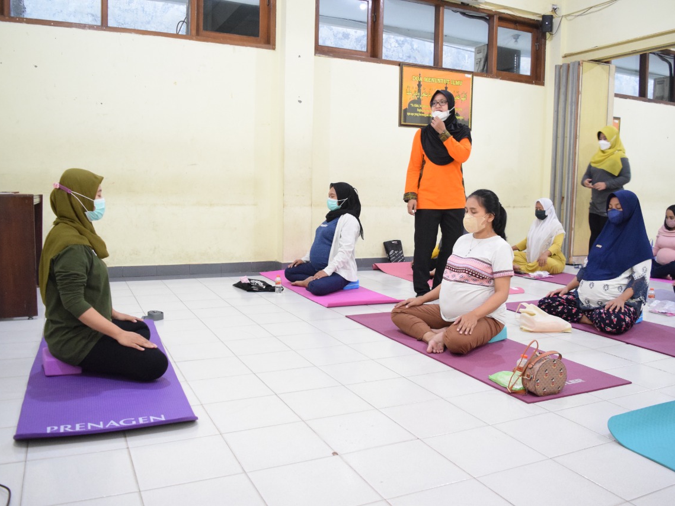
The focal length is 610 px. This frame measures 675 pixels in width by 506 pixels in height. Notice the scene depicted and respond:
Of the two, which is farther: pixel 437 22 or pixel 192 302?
pixel 437 22

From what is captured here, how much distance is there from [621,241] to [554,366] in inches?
63.9

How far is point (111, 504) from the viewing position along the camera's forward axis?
1806 mm

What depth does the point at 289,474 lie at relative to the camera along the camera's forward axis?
201 centimetres

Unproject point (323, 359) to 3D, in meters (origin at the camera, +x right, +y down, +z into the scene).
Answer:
(-0.08, 0.58, 3.30)

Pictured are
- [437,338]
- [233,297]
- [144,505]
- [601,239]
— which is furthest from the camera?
[233,297]

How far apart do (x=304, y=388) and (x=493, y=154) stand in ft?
17.9

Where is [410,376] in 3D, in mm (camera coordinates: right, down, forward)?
(367, 621, 3041)

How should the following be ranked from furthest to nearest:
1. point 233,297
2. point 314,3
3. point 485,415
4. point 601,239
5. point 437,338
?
1. point 314,3
2. point 233,297
3. point 601,239
4. point 437,338
5. point 485,415

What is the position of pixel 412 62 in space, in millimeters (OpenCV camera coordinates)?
(868, -2196, 6977)

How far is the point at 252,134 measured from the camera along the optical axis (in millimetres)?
6258

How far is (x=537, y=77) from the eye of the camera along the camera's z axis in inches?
306

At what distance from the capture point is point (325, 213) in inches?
263

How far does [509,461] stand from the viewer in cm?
213

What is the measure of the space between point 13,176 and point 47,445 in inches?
153

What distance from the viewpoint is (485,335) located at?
11.2 ft

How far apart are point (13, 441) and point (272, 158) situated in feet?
14.8

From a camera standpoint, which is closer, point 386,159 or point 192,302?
point 192,302

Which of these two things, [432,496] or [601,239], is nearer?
[432,496]

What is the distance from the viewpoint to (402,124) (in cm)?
694

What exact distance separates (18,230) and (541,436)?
3488 millimetres

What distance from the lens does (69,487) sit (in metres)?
1.90

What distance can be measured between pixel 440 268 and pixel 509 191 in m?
3.27
